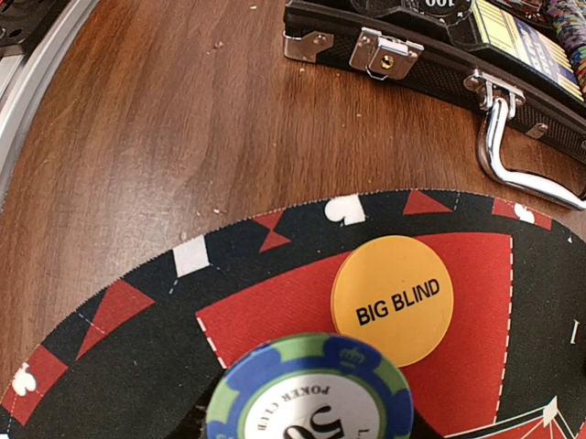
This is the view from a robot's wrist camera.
Query: Is the spot at pixel (317, 367) more remote from the camera than the spot at pixel (388, 225)? Return JSON.
Result: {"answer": false}
Query: How far from the camera would you say the spot at pixel (254, 223) is (inches)? Return JSON.
Result: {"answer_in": 4.3}
Query: Checking: how far is the spot at pixel (427, 383) from the spot at pixel (254, 223) (inches)? Return JSON.
Result: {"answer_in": 3.6}
Query: The spot at pixel (370, 177) or the spot at pixel (299, 326): which one is farther away from the camera? Return JSON.
Result: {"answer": "spot at pixel (370, 177)"}
Query: The spot at pixel (427, 383): more than 8 in from the lens or not? Return JSON.
Result: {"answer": false}
